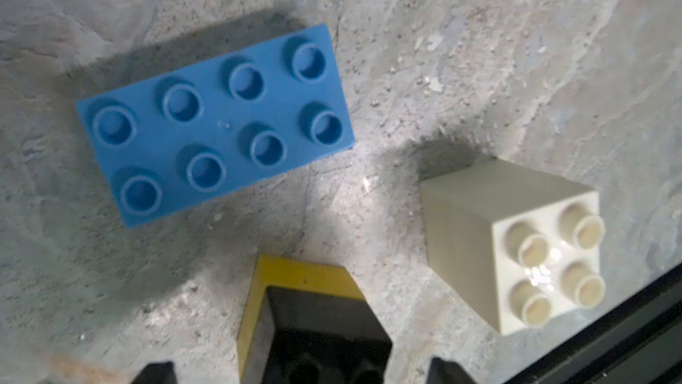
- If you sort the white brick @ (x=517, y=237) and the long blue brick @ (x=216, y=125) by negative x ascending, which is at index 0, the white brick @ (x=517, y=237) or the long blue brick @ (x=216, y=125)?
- The white brick.
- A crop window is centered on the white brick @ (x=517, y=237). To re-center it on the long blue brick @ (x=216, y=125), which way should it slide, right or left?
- Left.
